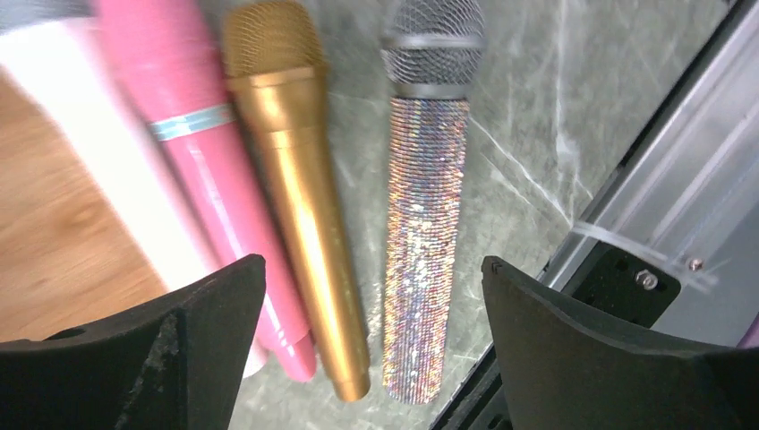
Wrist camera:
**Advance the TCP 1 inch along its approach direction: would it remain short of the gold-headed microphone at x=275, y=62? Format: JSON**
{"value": true}

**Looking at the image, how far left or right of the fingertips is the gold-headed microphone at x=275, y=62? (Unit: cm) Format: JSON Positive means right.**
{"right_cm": -4.3}

